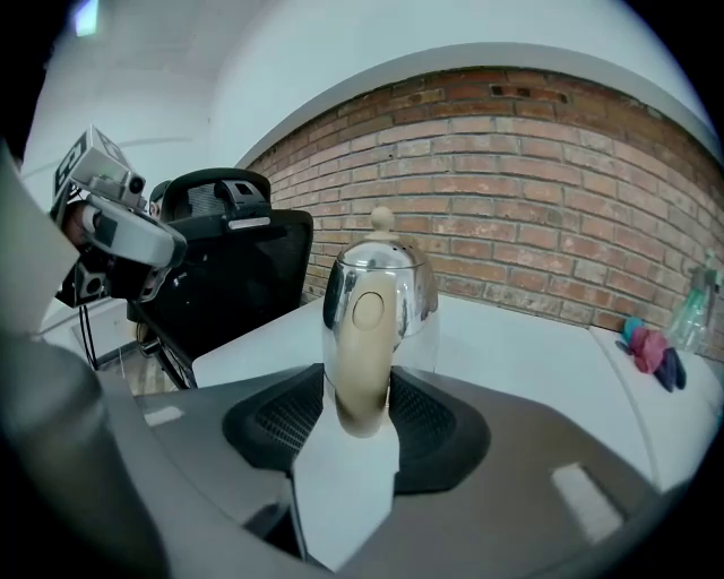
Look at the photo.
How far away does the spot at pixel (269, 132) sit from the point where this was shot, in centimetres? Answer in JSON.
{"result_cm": 60.6}
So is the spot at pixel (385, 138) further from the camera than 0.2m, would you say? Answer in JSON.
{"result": true}
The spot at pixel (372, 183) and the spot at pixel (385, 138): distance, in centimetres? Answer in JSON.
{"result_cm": 16.4}
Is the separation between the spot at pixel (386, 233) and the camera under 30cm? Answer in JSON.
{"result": true}
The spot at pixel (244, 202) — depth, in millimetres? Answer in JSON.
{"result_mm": 273}
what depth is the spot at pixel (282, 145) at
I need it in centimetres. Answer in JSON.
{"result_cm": 77.3}
